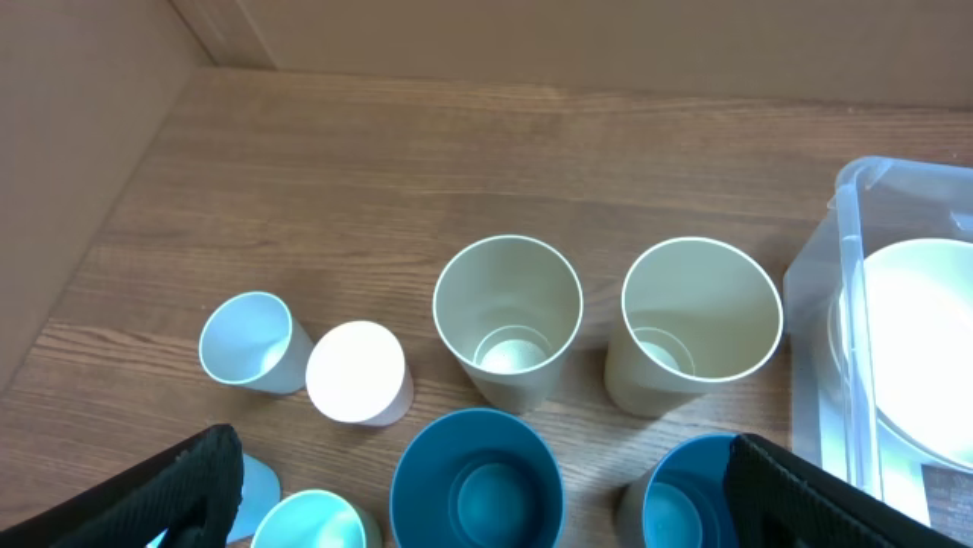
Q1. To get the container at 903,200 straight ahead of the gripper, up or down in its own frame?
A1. down

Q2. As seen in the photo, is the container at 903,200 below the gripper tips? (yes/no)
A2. no

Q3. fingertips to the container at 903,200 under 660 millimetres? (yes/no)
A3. yes

